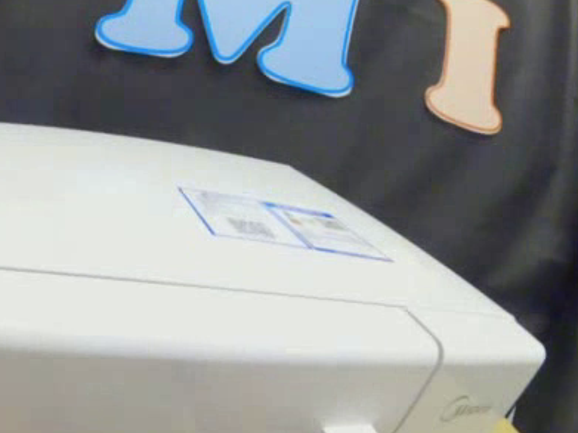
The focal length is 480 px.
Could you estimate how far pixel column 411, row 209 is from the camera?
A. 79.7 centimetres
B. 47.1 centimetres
A. 79.7 centimetres
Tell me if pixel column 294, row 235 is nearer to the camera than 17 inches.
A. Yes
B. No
A. Yes
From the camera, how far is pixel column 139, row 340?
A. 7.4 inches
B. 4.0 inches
B. 4.0 inches
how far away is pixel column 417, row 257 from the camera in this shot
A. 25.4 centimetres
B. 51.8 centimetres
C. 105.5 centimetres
A. 25.4 centimetres
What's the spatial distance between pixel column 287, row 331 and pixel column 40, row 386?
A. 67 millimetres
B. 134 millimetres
A. 67 millimetres
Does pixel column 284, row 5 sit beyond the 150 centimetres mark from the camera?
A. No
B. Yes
A. No
